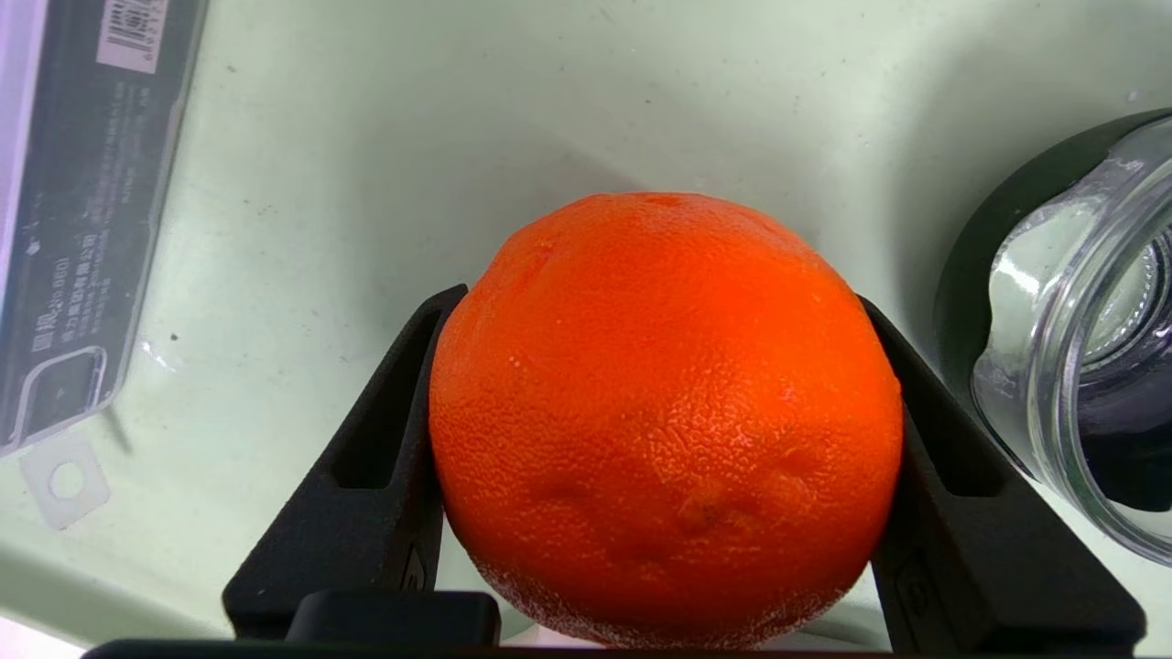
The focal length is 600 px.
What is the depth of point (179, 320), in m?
0.14
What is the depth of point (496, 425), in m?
0.07
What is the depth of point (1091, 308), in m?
0.09
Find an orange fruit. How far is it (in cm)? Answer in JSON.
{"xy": [669, 413], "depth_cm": 6.7}
